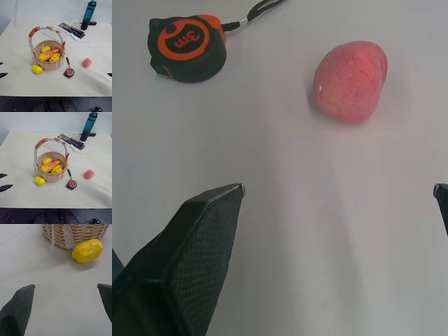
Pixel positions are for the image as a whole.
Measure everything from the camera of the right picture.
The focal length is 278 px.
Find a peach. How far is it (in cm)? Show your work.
Position in the image: (350, 80)
Opposite edges: (336, 119), (360, 41)
Size in the image = sqrt((360 - 336)**2 + (119 - 41)**2) = 82 px
Actual size ~ 6.2 cm
Depth = focal length * actual size / size in the image = 278 * 6.2 / 82 = 21.0 cm
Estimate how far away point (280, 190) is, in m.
0.218
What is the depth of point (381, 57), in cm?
20.4
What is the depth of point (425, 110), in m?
0.243
